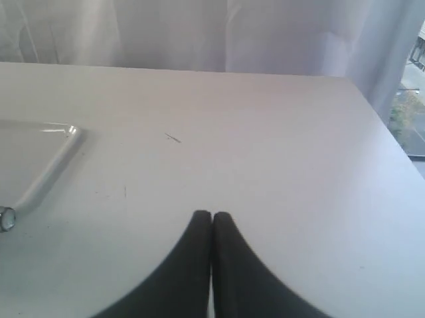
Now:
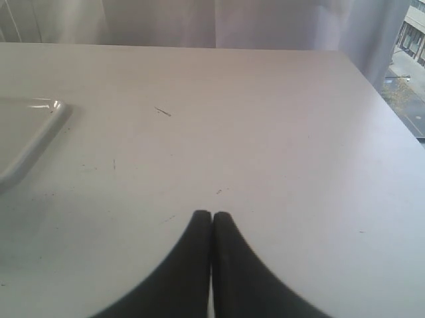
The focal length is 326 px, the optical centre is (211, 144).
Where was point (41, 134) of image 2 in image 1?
[57, 159]
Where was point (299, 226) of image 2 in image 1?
[301, 261]
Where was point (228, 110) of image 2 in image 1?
[235, 138]
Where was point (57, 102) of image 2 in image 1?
[73, 127]
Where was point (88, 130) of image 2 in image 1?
[102, 155]
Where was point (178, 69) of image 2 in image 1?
[188, 94]
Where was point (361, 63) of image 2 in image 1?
[368, 88]
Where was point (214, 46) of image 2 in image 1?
[224, 70]
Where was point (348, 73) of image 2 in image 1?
[354, 101]
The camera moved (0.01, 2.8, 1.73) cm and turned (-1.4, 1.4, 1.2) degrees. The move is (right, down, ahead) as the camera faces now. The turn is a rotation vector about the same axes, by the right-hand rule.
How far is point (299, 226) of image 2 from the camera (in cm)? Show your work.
Same point in image 1: (301, 261)
Lens distortion: small
Corrected for the turn = (301, 261) rotated by (1.4, -1.4, -1.2) degrees = (294, 250)
Shift in y = 250 - 226 = 24 px
Pixels from centre = 250 - 144 = 106 px
Depth = (focal length * move down - pixels from centre * move ahead) / shift = (326 * 2.8 - 106 * 1.73) / 24 = (912.8 - 183.38) / 24 = 729.42 / 24 = 30.4 cm
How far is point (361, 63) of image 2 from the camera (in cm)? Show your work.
Same point in image 1: (368, 88)
Lens distortion: small
Corrected for the turn = (368, 88) rotated by (1.4, -1.4, -1.2) degrees = (358, 77)
Shift in y = 77 - 63 = 14 px
Pixels from centre = 77 - 144 = -67 px
Depth = (focal length * move down - pixels from centre * move ahead) / shift = (326 * 2.8 - (-67) * 1.73) / 14 = (912.8 - (-115.91)) / 14 = 1028.71 / 14 = 73.5 cm
